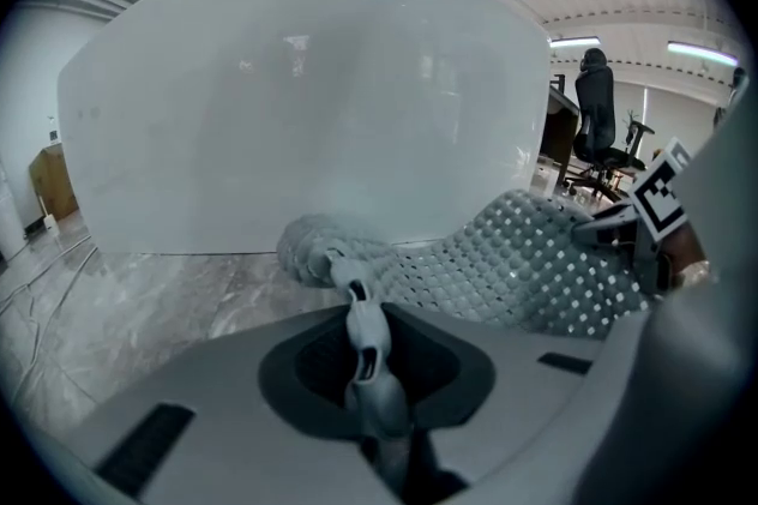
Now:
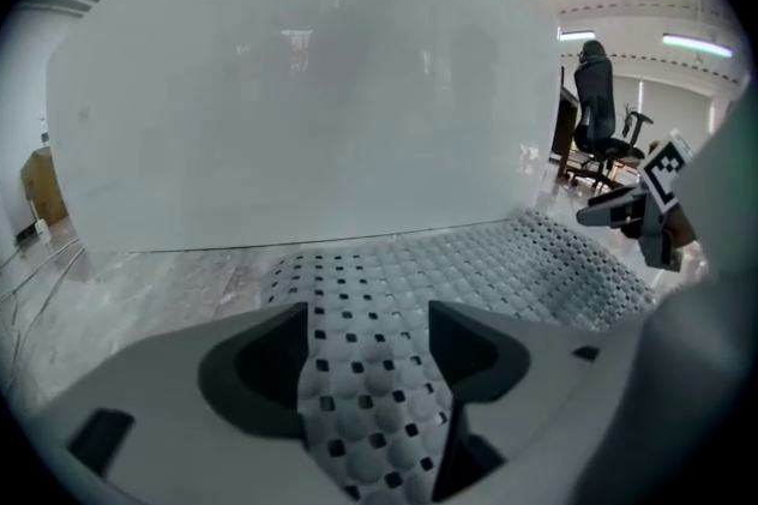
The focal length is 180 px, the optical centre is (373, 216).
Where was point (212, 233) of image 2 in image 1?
[216, 240]
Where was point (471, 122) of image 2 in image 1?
[447, 145]
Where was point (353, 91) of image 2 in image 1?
[332, 123]
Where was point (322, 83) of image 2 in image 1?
[305, 116]
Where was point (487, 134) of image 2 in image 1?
[464, 155]
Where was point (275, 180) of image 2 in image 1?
[268, 199]
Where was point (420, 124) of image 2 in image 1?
[394, 149]
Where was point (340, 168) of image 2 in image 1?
[322, 190]
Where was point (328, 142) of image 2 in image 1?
[311, 167]
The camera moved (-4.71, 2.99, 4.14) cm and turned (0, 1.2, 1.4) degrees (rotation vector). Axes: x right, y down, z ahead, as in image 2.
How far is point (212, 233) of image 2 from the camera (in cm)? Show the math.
Same point in image 1: (216, 240)
Lens distortion: too large to triangulate
Depth ≈ 27.0 cm
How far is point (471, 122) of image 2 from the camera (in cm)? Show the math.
Same point in image 1: (447, 145)
Lens distortion: too large to triangulate
Depth ≈ 28.8 cm
